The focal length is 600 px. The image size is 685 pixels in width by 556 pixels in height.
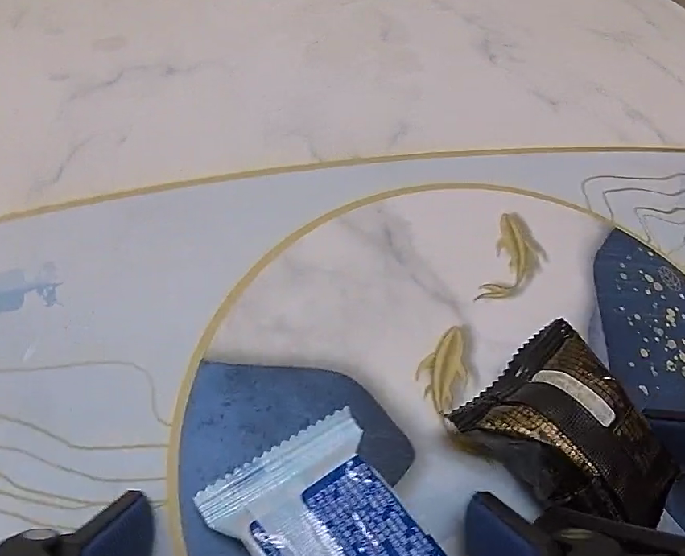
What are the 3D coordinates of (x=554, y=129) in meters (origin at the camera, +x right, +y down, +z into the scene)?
(0.107, -0.078, 0.287)

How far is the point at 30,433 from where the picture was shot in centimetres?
15.0

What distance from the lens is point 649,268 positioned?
0.234 meters

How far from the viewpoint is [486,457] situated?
0.168 metres

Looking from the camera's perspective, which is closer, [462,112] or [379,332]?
[379,332]

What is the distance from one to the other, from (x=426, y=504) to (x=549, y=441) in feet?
0.125

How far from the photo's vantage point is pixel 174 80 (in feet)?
0.862

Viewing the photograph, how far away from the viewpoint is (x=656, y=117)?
1.088ft

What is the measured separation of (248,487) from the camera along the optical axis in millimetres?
147

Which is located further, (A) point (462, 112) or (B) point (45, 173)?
(A) point (462, 112)

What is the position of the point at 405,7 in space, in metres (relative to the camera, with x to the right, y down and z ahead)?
(0.041, -0.172, 0.352)

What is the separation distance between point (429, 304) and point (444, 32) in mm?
210

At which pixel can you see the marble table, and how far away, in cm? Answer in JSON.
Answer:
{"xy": [234, 62], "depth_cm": 27.9}

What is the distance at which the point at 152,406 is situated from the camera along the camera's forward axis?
16.2cm

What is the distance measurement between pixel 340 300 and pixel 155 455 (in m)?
0.077

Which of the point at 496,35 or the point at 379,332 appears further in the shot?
the point at 496,35

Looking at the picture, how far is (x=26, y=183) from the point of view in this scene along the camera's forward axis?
0.689 feet

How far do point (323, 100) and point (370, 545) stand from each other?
0.646ft
